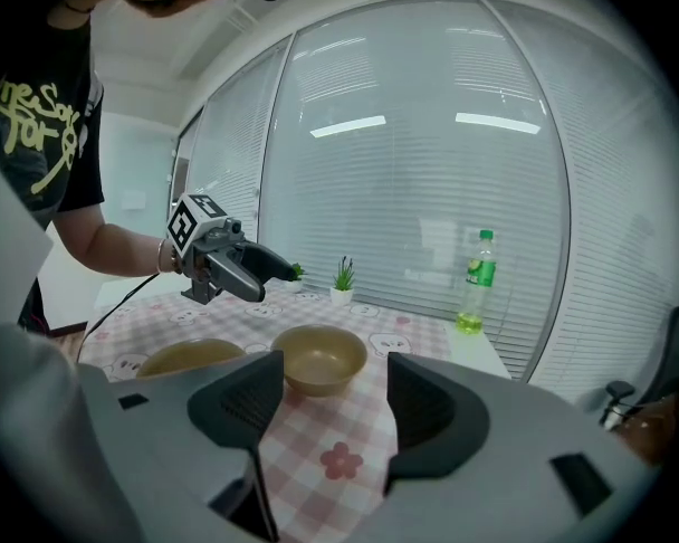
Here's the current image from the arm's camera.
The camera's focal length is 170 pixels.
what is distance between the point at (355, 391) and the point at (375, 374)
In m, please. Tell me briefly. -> They're about 0.045 m apart.
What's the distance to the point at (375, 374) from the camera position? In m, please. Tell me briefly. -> Depth: 0.217 m.
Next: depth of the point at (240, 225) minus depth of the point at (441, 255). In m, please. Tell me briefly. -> Roughly -0.183 m.
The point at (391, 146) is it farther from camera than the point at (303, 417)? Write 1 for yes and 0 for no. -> 1
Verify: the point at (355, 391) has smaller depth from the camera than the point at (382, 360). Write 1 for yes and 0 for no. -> 1
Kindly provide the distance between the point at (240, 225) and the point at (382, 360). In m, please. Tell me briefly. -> approx 0.318 m
